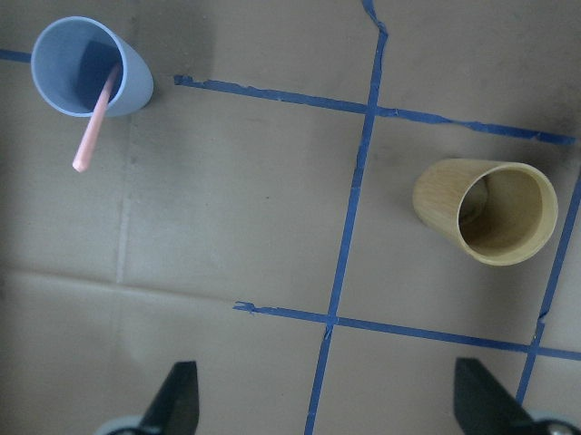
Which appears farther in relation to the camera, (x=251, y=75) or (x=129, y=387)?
(x=129, y=387)

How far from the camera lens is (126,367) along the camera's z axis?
496 millimetres

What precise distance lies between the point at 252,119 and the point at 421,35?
7.55 inches

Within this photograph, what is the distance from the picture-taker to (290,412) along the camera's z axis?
0.501m

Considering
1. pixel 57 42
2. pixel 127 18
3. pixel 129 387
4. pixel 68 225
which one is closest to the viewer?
pixel 57 42

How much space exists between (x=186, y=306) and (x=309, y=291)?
0.142m

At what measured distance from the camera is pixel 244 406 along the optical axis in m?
0.501

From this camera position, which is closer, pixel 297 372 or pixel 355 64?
pixel 355 64

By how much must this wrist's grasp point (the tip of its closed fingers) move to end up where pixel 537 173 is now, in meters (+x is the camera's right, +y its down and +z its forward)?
(0.176, -0.092, 0.164)

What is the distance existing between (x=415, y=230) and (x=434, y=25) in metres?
0.212

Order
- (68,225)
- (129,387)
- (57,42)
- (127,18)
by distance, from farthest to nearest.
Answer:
(129,387)
(68,225)
(127,18)
(57,42)

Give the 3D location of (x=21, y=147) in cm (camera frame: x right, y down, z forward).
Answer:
(-29.8, -7.4, 45.4)

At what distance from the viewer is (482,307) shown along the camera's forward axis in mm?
474

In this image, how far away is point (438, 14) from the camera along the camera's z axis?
421mm

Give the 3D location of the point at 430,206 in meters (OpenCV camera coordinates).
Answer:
(0.127, -0.008, 0.397)

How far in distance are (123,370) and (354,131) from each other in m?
0.384

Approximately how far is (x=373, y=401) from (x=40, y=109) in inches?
19.62

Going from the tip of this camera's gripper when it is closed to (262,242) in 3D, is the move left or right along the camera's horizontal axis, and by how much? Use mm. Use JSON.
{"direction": "left", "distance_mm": 48}

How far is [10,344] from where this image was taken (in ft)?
1.620

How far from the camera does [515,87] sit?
0.432m

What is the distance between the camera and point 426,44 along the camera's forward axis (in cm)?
42.7

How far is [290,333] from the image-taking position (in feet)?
1.588

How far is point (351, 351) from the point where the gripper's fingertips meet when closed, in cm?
34.6

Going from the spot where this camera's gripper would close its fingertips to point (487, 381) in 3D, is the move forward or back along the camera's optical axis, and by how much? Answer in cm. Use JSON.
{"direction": "back", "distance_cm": 3.3}

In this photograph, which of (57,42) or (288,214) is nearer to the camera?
(57,42)

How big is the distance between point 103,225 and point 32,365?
0.199 meters

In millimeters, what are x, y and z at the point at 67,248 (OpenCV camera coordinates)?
(-257, 38, 472)
